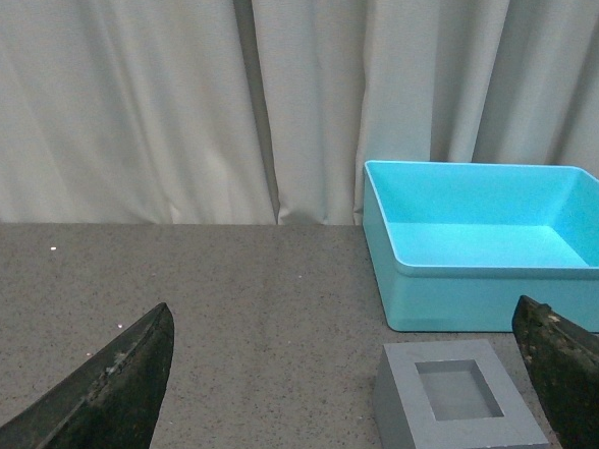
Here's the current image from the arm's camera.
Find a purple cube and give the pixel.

no purple cube in this image

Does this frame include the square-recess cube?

yes

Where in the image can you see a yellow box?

yellow box not found

